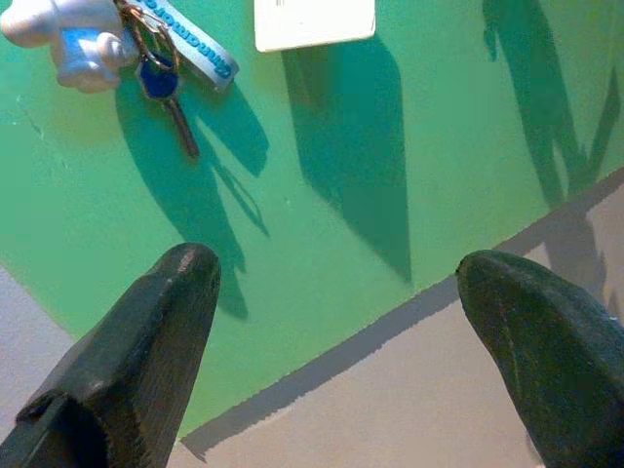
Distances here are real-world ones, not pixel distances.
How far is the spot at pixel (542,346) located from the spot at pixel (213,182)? ~0.175 m
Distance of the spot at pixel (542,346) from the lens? ~0.072 m
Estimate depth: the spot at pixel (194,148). ~0.194 m
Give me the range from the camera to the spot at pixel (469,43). ~0.241 m
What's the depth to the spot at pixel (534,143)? ~0.302 m
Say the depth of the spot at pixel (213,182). ~0.209 m
